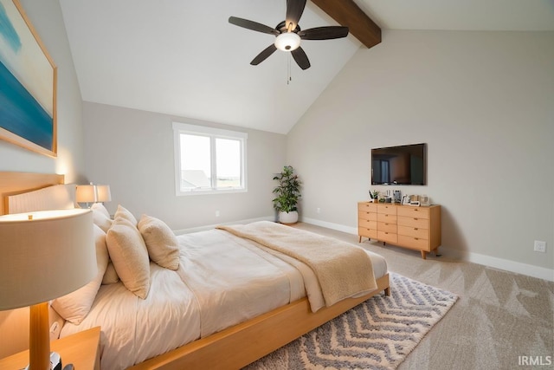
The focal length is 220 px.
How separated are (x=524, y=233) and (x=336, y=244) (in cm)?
241

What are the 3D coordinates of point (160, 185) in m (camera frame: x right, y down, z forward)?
(-2.19, 0.02, 4.08)

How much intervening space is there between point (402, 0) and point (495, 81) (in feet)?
5.05

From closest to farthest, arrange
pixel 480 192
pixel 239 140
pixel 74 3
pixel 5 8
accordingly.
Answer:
pixel 5 8
pixel 74 3
pixel 480 192
pixel 239 140

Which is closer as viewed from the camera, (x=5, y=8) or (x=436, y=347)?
(x=5, y=8)

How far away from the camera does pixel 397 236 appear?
3270 mm

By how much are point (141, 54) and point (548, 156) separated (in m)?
5.13

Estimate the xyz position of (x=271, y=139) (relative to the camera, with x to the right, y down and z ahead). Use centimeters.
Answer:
(-14, -117, 555)

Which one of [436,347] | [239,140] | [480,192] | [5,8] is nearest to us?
[5,8]

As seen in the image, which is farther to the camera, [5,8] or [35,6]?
[35,6]

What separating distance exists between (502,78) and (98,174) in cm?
581

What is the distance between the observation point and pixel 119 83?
3.34 meters

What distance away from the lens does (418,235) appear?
3031 mm

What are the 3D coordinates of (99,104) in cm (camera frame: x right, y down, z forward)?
(-287, -131, 352)

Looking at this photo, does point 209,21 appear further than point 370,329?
Yes

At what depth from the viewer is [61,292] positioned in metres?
0.60

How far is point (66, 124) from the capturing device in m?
2.24

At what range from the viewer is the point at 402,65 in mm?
3488

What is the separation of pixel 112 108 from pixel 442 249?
5.64 m

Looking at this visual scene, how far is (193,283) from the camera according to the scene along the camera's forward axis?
1.35m

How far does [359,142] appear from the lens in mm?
4172

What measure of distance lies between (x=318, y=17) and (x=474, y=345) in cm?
418

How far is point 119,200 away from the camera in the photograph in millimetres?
3715
